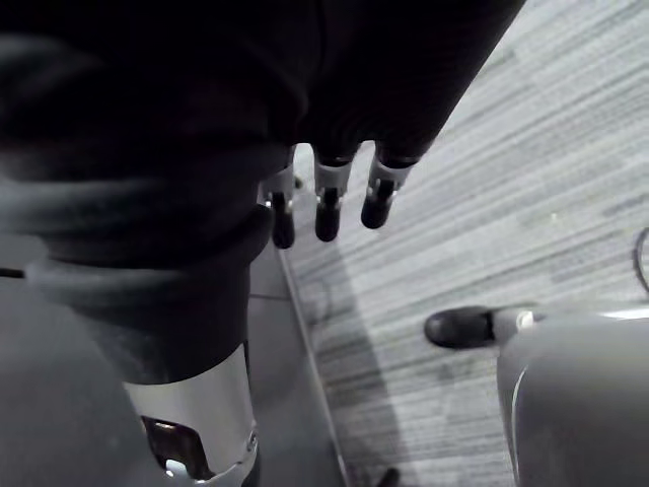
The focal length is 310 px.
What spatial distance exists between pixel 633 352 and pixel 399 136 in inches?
5.74

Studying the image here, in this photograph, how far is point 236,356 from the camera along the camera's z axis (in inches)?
3.03

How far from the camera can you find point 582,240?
1.508 ft

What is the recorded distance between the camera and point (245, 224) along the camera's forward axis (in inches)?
2.45

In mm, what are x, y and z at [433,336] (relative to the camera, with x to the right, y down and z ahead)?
(206, 146, 539)

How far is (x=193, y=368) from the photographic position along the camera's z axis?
6.6 cm

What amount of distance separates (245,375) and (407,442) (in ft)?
1.951

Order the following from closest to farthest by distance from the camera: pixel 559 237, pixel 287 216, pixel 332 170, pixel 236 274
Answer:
pixel 236 274, pixel 332 170, pixel 287 216, pixel 559 237

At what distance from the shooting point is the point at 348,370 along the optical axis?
626 mm

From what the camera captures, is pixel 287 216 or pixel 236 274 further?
pixel 287 216

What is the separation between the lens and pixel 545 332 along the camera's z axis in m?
0.166

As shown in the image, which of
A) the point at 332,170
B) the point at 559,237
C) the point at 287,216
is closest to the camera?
the point at 332,170

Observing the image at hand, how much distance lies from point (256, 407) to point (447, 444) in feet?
1.295

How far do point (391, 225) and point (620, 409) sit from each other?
485 mm

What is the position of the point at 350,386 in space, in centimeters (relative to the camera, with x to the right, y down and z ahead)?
(6.9, 27.0, 62.2)

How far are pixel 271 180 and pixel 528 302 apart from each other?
1.712 ft

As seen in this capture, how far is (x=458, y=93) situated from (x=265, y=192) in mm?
79

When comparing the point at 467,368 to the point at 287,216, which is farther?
the point at 467,368

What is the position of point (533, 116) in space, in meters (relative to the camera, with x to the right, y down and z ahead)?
(0.363, -0.229, 0.511)

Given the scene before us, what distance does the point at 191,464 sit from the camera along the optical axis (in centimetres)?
7.5

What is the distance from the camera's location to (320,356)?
2.171 feet

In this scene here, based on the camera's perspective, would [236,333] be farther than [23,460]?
No

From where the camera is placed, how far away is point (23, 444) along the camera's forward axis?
0.168 m
